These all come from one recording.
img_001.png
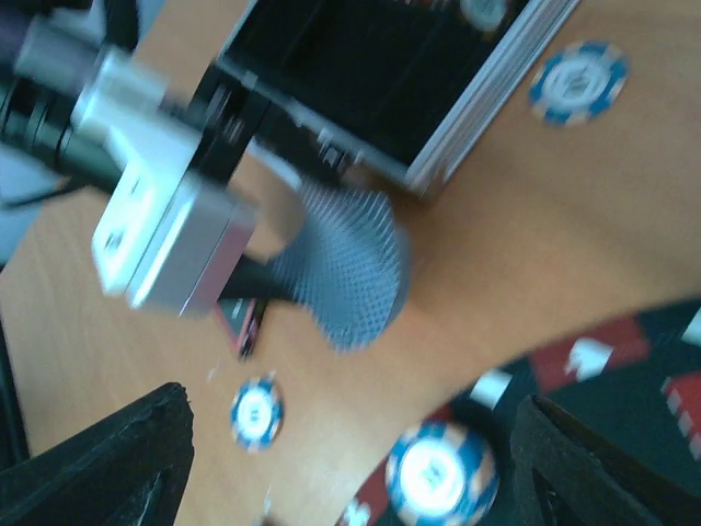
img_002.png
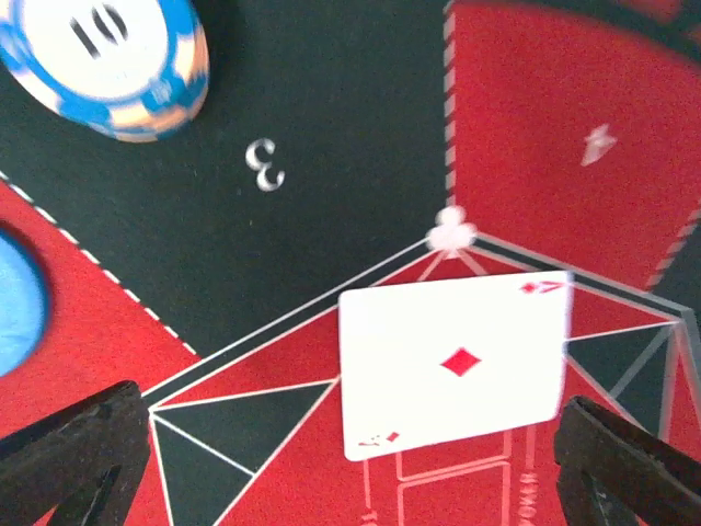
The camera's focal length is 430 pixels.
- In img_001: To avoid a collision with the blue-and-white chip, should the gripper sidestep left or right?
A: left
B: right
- A
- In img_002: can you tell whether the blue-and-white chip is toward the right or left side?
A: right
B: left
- B
